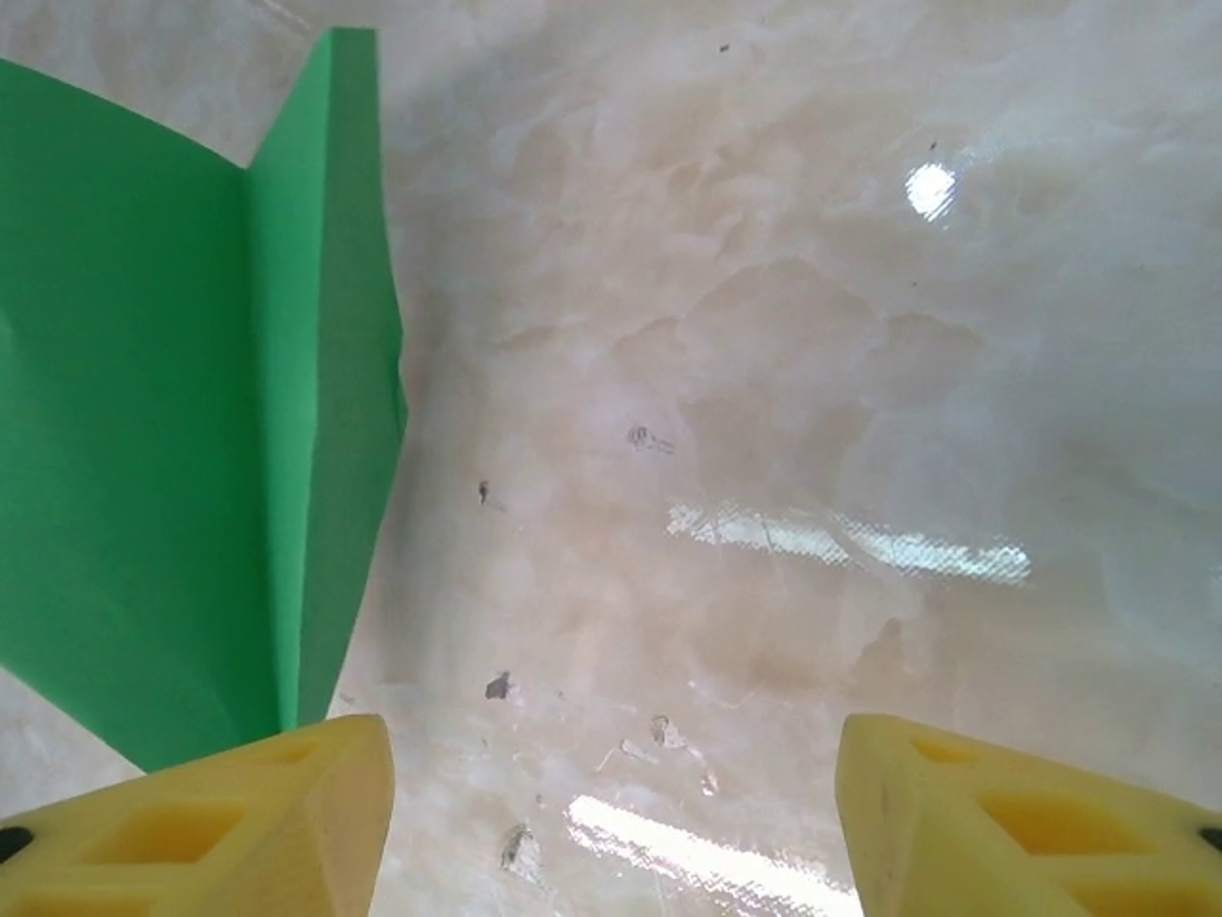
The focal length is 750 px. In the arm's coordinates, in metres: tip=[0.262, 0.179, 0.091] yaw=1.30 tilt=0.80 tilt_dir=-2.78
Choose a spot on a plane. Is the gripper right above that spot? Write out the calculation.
Plane: pixel (172, 478)
Going straight down, the gripper lands at: (811, 682)
Offset right in the image ≈ -0.104 m
Offset up in the image ≈ 0.043 m
Image right, in the arm's axes = (cos(yaw), sin(yaw)) = (cos(1.30), sin(1.30)) = (0.267, 0.964)
Image up, in the arm's axes = (-sin(yaw), cos(yaw)) = (-0.964, 0.267)
Move = offset right × image right + offset up × image up = -0.104 × (0.267, 0.964) + 0.043 × (-0.964, 0.267) = (-0.069, -0.089) m
Target = tip + move = (0.262, 0.179) + (-0.069, -0.089) = (0.193, 0.090) m
Length of the move = √((-0.069)² + (-0.089)²) = 0.113 m
Lined up (within 0.02 m)? 0.113 ≥ 0.02, so no
